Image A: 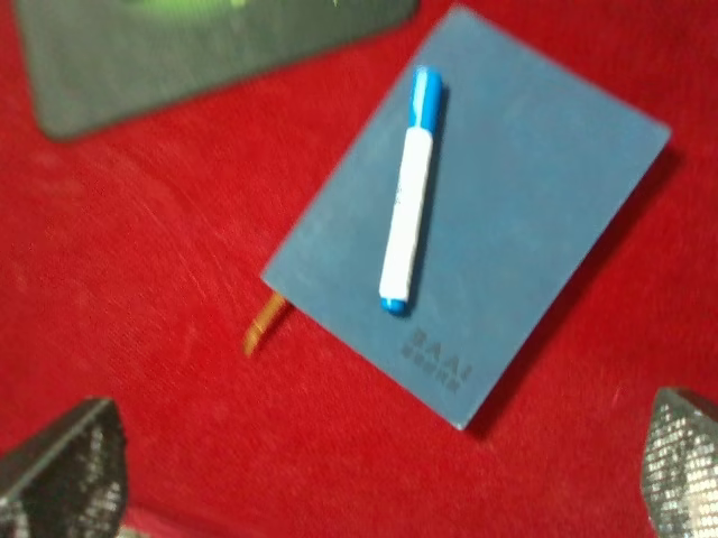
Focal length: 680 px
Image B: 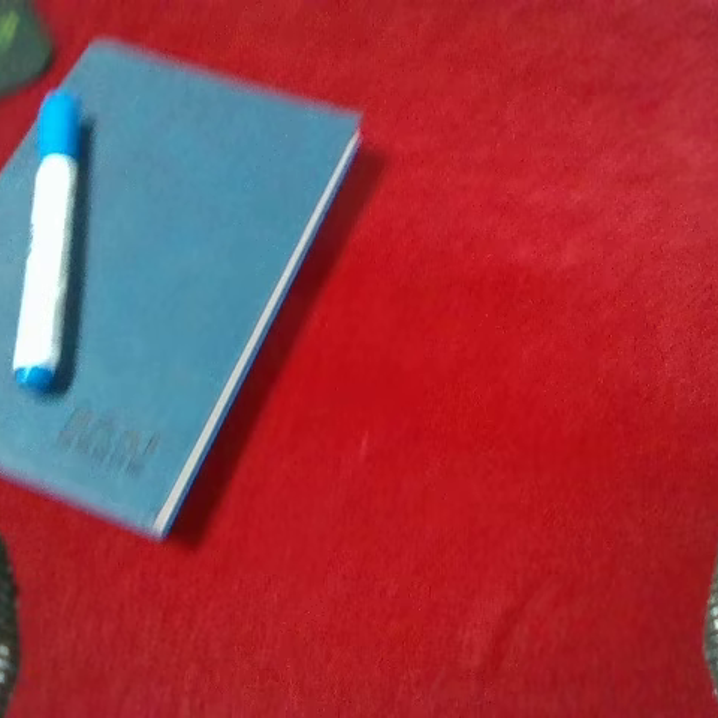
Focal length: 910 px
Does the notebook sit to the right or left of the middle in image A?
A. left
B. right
B.
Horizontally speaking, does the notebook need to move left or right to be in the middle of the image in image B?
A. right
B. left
A.
